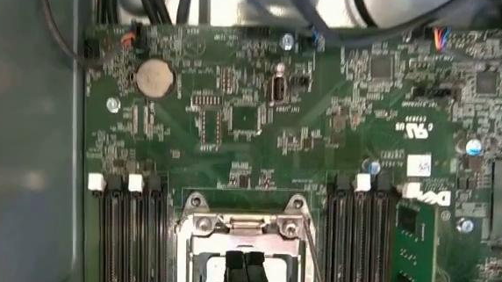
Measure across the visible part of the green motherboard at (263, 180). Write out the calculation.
True span ≈ 22.1 cm
Endpoints: (85, 178), (500, 183)
Apparent span = √((500 − 85)² + (183 − 178)²) = 415 px
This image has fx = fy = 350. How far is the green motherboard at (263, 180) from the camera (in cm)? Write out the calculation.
Distance from the camera = focal length × true span ÷ apparent span = 350 × 22.1 ÷ 415 = 18.6 cm
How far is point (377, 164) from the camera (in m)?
0.18
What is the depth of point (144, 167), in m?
0.19
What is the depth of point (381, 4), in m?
0.20
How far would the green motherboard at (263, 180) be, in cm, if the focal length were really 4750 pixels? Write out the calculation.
Distance from the camera = focal length × true span ÷ apparent span = 4750 × 22.1 ÷ 415 = 253.0 cm
